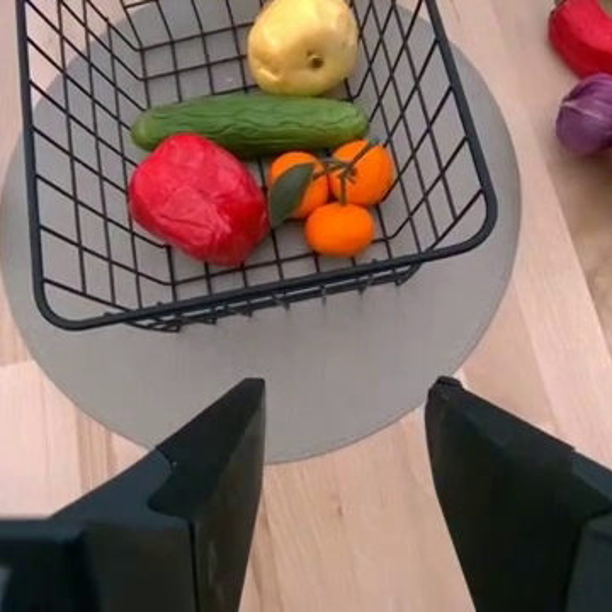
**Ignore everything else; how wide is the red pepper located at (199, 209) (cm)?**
8.4 centimetres.

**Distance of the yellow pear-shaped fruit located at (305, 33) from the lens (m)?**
0.361 metres.

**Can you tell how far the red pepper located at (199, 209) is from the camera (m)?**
0.323 metres.

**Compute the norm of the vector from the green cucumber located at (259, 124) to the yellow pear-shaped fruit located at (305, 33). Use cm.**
6.7 centimetres.

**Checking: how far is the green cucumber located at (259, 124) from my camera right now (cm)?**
36.2 centimetres.

